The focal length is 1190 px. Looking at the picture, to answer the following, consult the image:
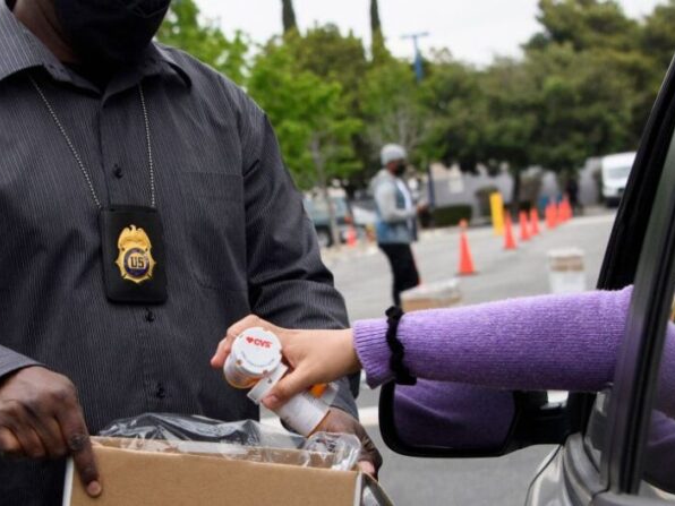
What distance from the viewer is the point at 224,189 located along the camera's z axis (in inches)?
92.3

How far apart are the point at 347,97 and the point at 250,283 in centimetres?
4735

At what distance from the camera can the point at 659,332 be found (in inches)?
60.4

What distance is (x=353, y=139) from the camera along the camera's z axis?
5213 centimetres

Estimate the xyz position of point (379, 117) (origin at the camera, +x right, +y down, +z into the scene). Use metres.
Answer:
(1.75, -5.60, 49.03)

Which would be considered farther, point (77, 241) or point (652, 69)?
point (652, 69)

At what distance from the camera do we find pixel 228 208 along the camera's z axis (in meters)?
2.33

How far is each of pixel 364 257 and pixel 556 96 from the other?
2196 cm

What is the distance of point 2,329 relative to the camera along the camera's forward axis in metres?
2.07

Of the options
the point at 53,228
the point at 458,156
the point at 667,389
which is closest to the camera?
the point at 667,389

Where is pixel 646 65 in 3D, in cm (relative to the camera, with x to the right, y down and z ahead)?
(1394, -849, 5337)

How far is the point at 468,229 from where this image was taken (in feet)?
138

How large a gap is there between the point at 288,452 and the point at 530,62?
166 feet

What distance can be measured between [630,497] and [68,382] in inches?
31.0

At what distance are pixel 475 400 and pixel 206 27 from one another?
26.8m

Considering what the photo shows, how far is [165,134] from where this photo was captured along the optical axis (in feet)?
7.67

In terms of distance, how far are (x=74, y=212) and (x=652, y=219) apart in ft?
3.30

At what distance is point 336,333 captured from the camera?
1.76 meters

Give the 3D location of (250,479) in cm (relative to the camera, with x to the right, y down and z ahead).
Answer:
(-11, 28, 149)

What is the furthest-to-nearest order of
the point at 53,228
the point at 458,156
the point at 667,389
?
the point at 458,156, the point at 53,228, the point at 667,389

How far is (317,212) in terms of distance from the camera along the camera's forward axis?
37480 millimetres

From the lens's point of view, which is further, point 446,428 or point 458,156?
point 458,156

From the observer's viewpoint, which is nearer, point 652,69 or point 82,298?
point 82,298
